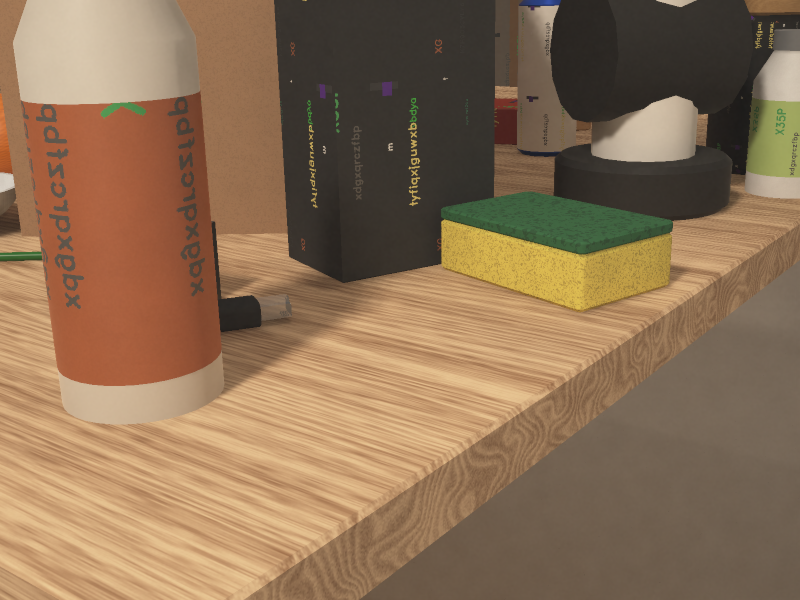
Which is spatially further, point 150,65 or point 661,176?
point 661,176

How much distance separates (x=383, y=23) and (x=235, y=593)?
0.322 meters

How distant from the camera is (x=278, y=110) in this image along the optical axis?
60.5 centimetres

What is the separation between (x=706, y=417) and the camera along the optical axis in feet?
6.690

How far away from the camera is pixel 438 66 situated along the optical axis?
51.7 cm

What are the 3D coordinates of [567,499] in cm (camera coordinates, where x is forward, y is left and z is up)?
(173.0, -29.3, -34.9)

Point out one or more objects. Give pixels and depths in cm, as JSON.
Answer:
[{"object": "sponge", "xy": [557, 248], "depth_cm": 46.6}]

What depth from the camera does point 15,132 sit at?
2.021 feet

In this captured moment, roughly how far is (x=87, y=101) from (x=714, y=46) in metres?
0.435

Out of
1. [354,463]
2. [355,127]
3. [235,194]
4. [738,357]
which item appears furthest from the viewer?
[738,357]

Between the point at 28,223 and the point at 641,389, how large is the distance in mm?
1751

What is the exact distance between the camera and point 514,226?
0.487 metres

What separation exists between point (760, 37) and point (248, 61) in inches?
15.44

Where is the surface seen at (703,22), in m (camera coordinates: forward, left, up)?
(0.619, -0.190, 0.174)

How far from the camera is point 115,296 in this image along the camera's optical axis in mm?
342

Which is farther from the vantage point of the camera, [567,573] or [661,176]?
[567,573]

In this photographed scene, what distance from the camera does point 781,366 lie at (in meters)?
2.296

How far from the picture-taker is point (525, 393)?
37.5 centimetres
